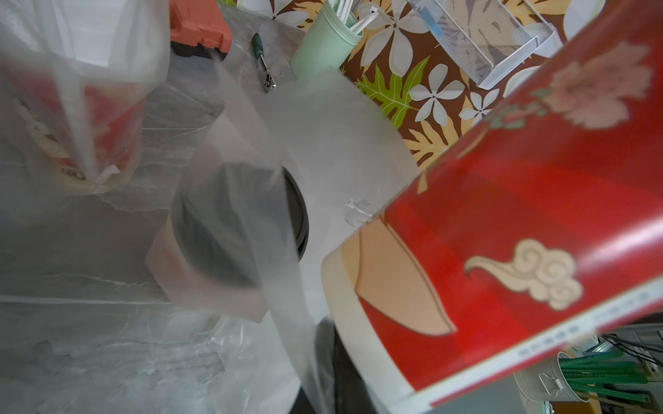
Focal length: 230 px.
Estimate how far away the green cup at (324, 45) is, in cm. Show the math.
Actual size ≈ 10.1 cm
Endpoints: (306, 33), (345, 59)
Size in the image = √((345 - 306)² + (59 - 33)²) = 47 px
Distance from the camera = focal length × actual size / size in the image = 230 × 10.1 / 47 = 49.4 cm
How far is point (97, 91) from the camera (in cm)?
13.7
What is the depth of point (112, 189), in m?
0.250
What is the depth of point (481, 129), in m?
0.064
